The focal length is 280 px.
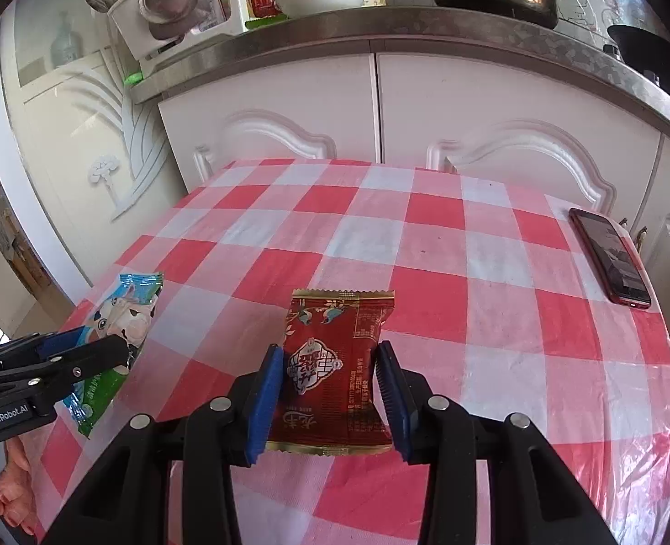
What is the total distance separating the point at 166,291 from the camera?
21.7 cm

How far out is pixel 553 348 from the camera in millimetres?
135

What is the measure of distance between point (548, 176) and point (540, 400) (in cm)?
29.4

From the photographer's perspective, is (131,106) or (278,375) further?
(131,106)

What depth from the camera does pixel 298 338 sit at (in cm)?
12.0

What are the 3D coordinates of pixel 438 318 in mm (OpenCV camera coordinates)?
(66, 29, 168)

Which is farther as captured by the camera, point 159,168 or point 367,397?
point 159,168

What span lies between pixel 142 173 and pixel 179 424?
1.958ft

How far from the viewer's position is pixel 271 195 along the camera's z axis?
1.012 feet

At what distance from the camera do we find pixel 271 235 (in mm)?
253

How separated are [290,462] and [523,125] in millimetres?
387

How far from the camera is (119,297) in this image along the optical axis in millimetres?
155

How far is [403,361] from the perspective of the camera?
15.0 centimetres

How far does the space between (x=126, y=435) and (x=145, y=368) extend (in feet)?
0.443

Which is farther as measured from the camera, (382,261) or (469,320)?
(382,261)

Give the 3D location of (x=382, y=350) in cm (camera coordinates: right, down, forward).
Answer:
(1.9, 3.1, 10.9)

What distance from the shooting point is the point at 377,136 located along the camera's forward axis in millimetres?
329
